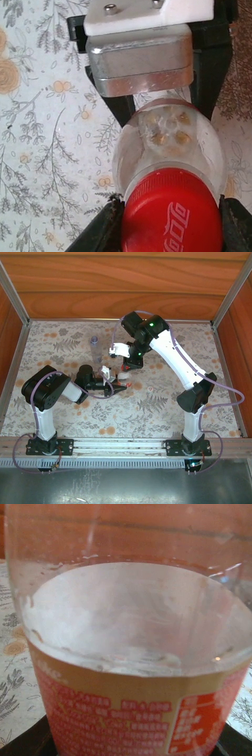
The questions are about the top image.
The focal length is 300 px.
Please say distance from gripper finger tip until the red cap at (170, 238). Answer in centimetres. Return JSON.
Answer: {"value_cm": 1.0}
